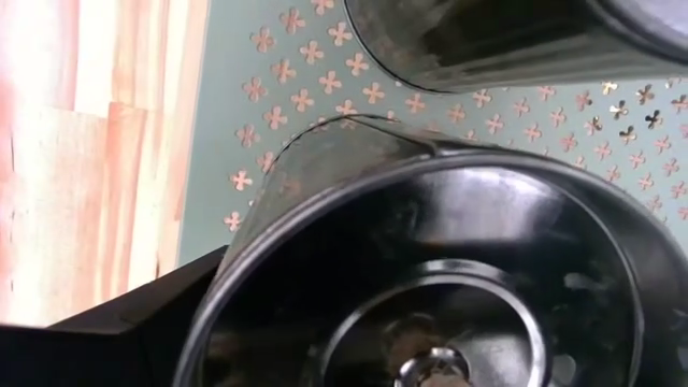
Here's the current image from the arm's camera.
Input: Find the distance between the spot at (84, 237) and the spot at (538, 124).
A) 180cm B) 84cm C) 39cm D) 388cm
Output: C) 39cm
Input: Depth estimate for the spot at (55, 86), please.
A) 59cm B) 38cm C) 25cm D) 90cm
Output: C) 25cm
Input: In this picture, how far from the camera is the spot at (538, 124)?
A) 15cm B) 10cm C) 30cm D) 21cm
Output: C) 30cm
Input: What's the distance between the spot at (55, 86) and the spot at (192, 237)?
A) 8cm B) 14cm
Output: B) 14cm
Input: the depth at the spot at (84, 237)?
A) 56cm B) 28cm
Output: B) 28cm
